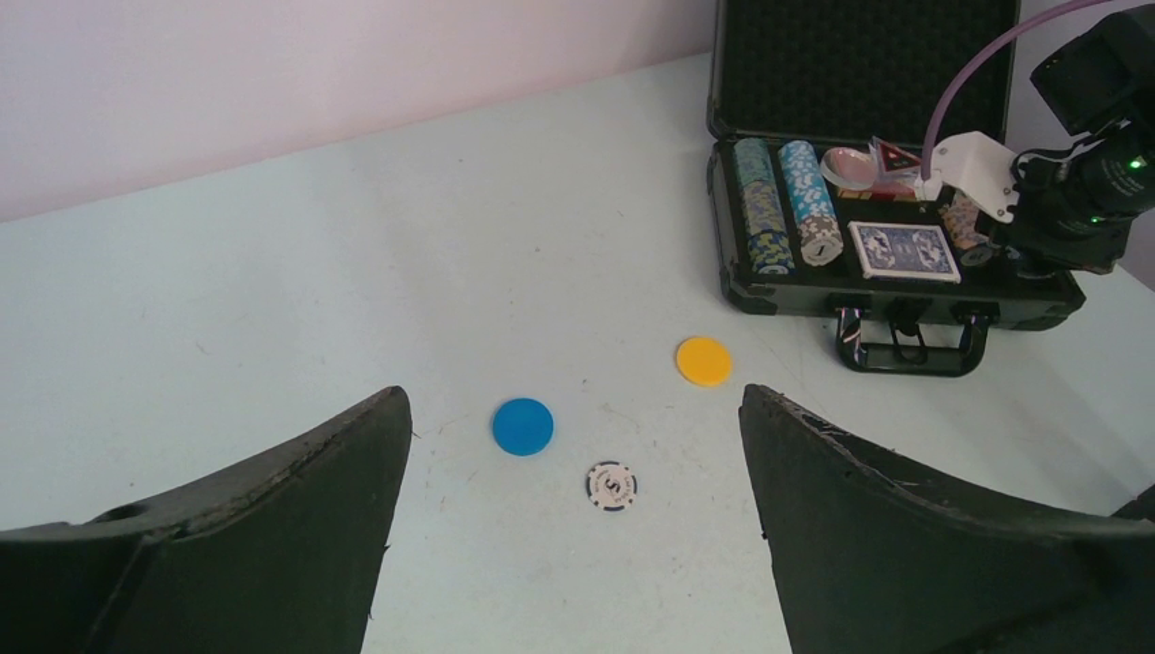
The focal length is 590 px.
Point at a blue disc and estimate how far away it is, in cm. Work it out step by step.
Position in the image: (523, 421)
Endpoints: (494, 436), (552, 417)
Size in pixels = sqrt((552 - 494)**2 + (436 - 417)**2) = 61 px
Real size ~ 5.0 cm
Distance from the camera = focal length * real size / size in pixels = 590 * 5.0 / 61 = 48.4 cm
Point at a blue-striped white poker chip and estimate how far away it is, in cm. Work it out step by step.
Position in the image: (612, 483)
Endpoints: (587, 485), (636, 485)
Size in pixels = 636 - 587 = 49 px
Real size ~ 3.9 cm
Distance from the camera = focal length * real size / size in pixels = 590 * 3.9 / 49 = 47.0 cm
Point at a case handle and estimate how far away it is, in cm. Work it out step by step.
Position in the image: (868, 357)
Endpoints: (911, 373), (914, 323)
Size in pixels = sqrt((914 - 911)**2 + (373 - 323)**2) = 50 px
Real size ~ 4.7 cm
Distance from the camera = focal length * real size / size in pixels = 590 * 4.7 / 50 = 55.5 cm
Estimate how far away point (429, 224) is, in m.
0.607
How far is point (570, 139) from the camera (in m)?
0.697
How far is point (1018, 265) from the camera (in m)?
0.553
